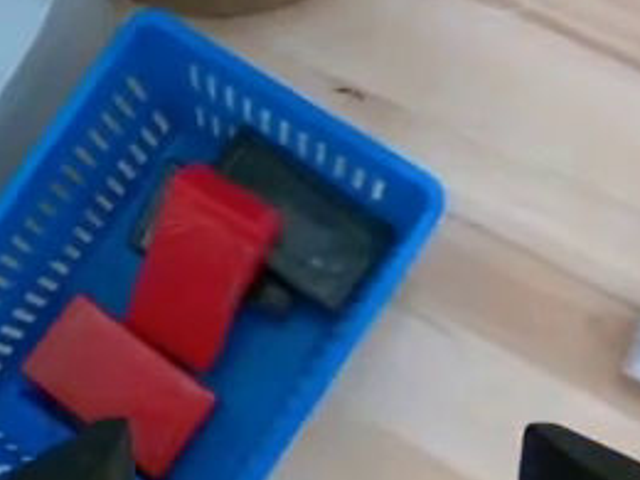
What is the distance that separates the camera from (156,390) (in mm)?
259

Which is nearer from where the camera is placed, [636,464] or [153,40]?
[636,464]

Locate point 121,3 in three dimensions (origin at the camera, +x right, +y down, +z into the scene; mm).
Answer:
(-77, -90, 310)

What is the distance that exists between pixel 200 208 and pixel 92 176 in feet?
0.161

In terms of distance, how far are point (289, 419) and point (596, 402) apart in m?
0.116

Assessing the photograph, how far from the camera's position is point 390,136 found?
0.300 meters

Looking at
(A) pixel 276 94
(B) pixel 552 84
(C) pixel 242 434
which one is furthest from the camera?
(B) pixel 552 84

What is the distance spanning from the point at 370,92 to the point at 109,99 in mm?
100

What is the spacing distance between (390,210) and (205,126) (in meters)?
0.078

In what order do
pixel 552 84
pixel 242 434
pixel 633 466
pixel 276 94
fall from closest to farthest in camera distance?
pixel 633 466, pixel 276 94, pixel 242 434, pixel 552 84

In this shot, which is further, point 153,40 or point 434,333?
point 434,333

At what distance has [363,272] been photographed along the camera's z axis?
26.0 centimetres

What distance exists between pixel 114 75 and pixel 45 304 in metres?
0.086

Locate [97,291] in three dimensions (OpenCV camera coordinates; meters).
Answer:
(-0.081, 0.019, 0.285)

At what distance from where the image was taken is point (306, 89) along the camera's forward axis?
12.02 inches

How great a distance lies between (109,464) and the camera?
3.49 inches

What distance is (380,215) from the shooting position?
0.857 feet

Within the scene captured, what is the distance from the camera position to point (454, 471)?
0.271m

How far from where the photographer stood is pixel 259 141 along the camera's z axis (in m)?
0.266

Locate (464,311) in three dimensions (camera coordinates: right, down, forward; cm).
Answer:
(5.0, 2.5, 28.4)

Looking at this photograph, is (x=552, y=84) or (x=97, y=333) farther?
(x=552, y=84)

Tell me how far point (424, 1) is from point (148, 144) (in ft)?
0.384

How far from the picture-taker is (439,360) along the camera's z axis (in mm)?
280
